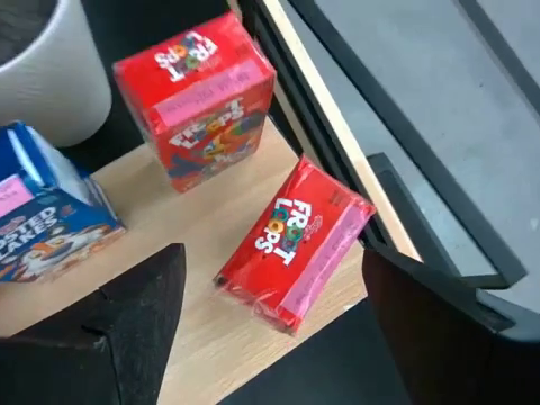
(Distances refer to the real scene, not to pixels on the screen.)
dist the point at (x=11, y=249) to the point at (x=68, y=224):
30 millimetres.
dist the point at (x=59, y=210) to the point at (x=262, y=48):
268 millimetres.
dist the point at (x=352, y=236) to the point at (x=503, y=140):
1372 millimetres.
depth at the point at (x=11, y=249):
184 millimetres.
